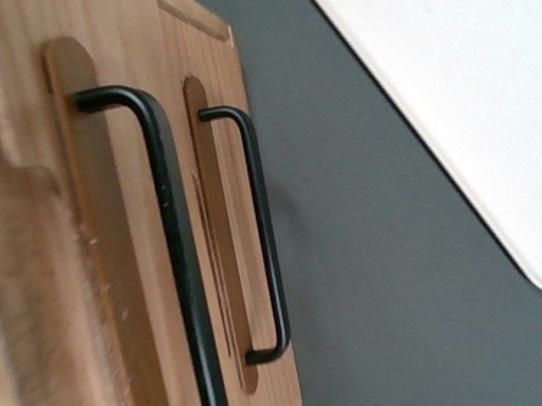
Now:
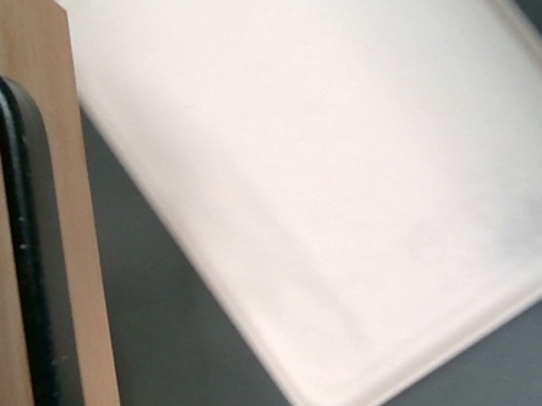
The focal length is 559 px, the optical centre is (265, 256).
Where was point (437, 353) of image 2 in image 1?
out of view
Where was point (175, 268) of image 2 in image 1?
[415, 164]
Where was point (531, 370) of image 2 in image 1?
out of view
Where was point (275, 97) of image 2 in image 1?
out of view
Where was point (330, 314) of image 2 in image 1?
out of view
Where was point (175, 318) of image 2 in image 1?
[415, 210]
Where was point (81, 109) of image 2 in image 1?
[321, 19]
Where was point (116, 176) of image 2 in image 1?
[356, 83]
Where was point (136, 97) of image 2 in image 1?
[375, 4]
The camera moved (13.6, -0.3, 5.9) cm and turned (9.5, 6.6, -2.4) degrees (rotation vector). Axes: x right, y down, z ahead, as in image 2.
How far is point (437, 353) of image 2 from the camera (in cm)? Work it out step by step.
Same point in image 1: out of view, so can't triangulate
Estimated depth ≈ 38.9 cm
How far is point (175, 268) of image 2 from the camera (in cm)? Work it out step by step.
Same point in image 1: (415, 164)
Lens distortion: small
Corrected for the turn = (415, 164) rotated by (-9.5, -6.6, 2.4) degrees = (348, 263)
Shift in x = 348 − 175 = 173 px
Pixels from centre = 348 − 265 = 83 px
Depth = (focal length × move right − pixels from centre × move ahead) ÷ shift = (559 × 13.6 − 83 × 5.9) ÷ 173 = (7602.4 − 489.7) ÷ 173 = 7112.7 ÷ 173 = 41.1 cm
